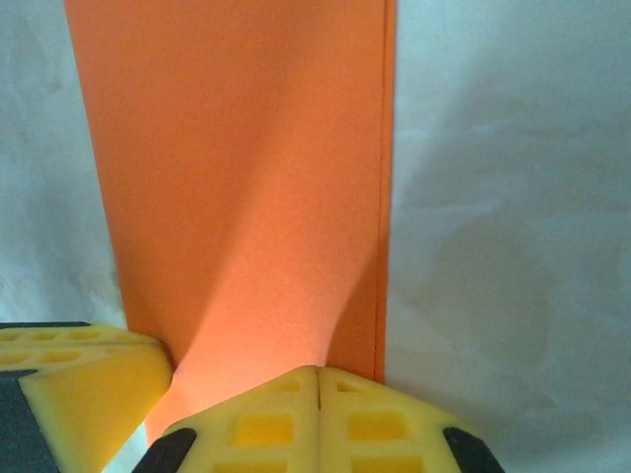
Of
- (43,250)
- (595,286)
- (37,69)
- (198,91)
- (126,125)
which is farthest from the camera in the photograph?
(43,250)

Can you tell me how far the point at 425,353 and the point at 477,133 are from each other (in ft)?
0.139

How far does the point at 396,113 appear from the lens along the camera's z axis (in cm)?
6.8

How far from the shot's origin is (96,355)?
0.365 feet

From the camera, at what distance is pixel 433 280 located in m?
0.072

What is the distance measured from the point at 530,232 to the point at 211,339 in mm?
89

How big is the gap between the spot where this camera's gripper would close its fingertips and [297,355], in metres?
0.009

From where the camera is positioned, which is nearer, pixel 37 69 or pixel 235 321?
pixel 235 321

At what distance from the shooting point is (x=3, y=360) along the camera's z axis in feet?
0.355

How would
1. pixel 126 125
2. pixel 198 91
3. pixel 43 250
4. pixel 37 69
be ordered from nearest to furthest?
pixel 198 91, pixel 126 125, pixel 37 69, pixel 43 250

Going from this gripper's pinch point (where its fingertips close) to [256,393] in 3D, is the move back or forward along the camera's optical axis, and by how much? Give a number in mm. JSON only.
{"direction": "back", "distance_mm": 17}

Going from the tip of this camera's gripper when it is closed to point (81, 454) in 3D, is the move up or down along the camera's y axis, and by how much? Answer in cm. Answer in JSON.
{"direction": "down", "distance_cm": 2.1}

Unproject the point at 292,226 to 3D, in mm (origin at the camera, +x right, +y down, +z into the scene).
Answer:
(-5, -3, 87)

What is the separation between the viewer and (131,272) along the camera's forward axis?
0.431ft

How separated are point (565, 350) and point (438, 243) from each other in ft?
0.086

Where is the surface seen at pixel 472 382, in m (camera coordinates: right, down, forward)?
(0.030, 0.027, 0.072)

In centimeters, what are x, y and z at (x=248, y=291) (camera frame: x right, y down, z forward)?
(-1.7, 1.3, 10.0)

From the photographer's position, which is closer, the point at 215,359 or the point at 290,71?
the point at 290,71

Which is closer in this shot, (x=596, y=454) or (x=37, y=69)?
(x=596, y=454)

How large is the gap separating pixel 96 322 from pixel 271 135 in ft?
0.403

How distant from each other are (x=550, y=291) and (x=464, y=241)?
15 mm

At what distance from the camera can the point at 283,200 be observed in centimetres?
8.6

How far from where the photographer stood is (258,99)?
0.274 feet

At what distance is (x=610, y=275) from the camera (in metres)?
0.056

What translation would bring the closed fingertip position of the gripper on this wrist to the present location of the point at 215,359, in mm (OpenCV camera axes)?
(-31, 0, 23)

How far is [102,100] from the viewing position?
11.7 cm

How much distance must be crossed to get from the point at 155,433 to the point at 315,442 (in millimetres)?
120
